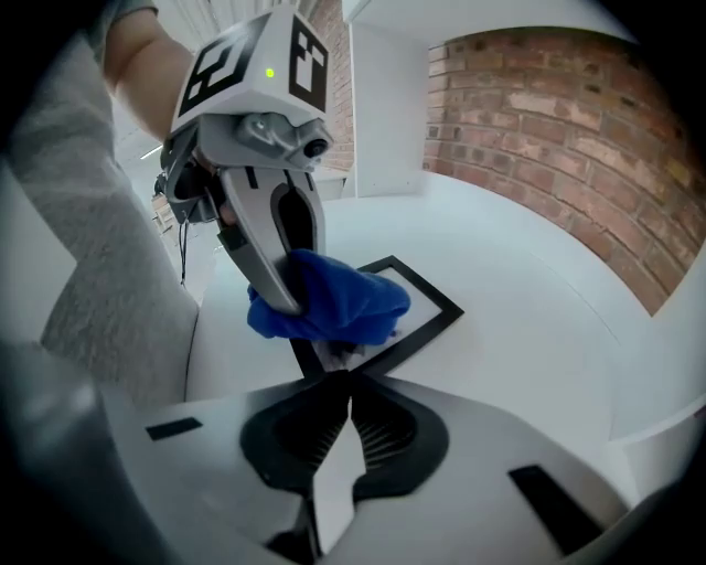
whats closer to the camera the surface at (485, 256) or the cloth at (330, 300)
cloth at (330, 300)
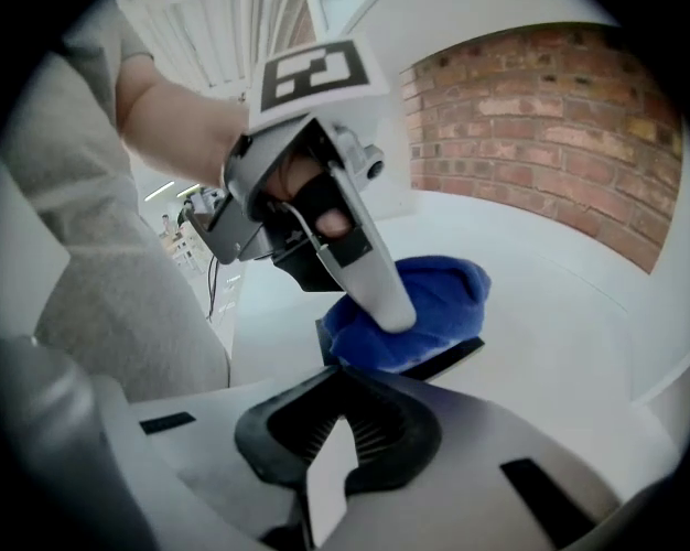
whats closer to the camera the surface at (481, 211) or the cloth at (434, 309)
cloth at (434, 309)
